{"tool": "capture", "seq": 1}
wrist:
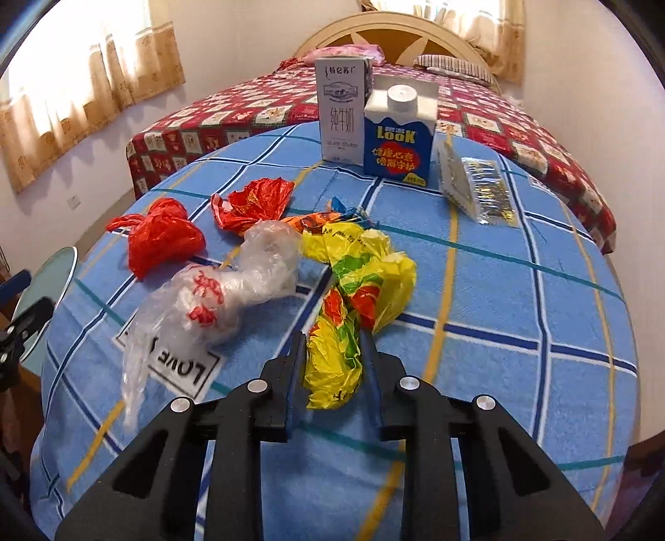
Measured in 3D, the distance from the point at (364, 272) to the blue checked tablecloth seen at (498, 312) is 3.9 inches.
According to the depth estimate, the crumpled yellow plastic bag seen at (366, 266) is 5.4 inches from the camera.
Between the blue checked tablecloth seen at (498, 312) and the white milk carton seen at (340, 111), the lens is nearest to the blue checked tablecloth.
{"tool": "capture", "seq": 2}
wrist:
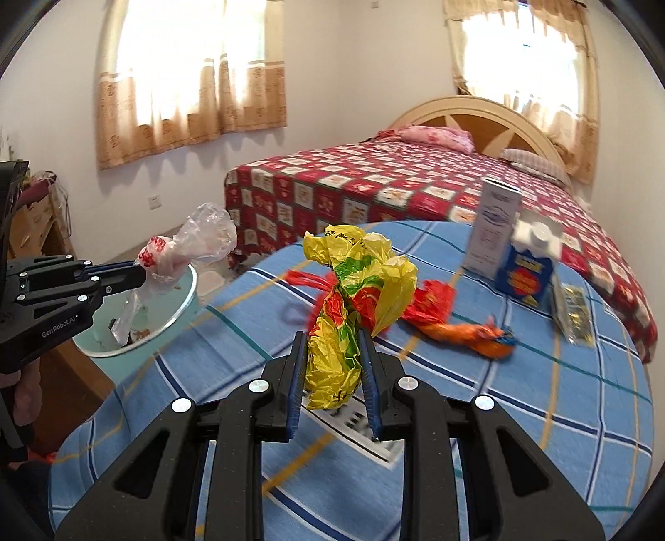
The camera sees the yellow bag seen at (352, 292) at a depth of 5.0 inches.
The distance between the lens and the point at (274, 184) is 33.7 inches.
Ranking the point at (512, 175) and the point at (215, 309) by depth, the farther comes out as the point at (512, 175).
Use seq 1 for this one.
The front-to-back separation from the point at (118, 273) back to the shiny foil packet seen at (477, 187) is 2.0 inches.
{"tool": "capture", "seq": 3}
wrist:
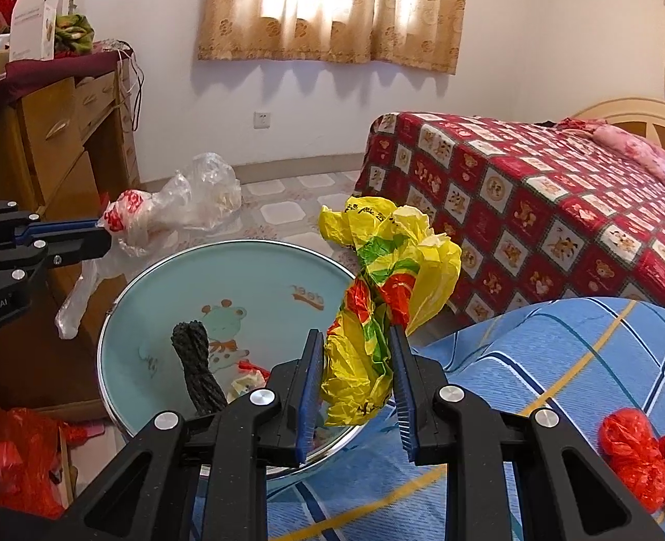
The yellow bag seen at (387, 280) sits 5.0 inches from the camera.
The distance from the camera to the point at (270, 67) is 52.3 inches.
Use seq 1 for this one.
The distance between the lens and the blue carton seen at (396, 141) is 8.9 inches.
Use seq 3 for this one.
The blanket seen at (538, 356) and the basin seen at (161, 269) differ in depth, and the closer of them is the blanket.
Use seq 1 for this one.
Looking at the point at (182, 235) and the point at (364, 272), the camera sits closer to the point at (364, 272).
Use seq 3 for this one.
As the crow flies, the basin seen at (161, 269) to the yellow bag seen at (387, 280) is 8.8 inches.
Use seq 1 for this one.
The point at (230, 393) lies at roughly 2.8 inches from the camera.
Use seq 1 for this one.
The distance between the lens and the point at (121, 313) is 6.1 inches.
